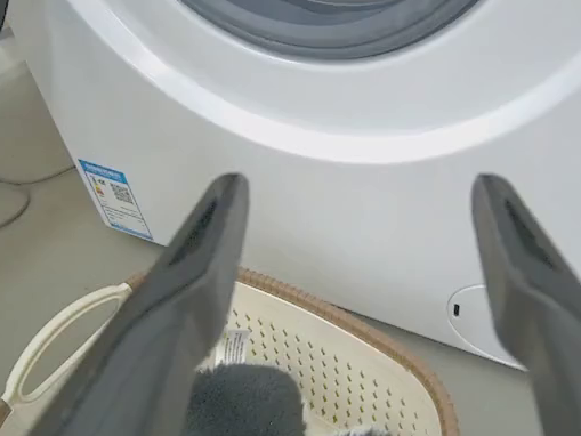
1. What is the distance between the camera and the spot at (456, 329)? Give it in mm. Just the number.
519
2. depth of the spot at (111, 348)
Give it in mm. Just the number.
77
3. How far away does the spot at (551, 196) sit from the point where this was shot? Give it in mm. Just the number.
366
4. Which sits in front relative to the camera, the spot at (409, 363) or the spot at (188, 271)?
spot at (188, 271)
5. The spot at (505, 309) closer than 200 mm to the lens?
yes
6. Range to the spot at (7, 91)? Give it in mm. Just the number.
1102
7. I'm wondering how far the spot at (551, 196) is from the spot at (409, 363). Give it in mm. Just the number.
153
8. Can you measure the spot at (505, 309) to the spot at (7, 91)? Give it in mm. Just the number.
1191
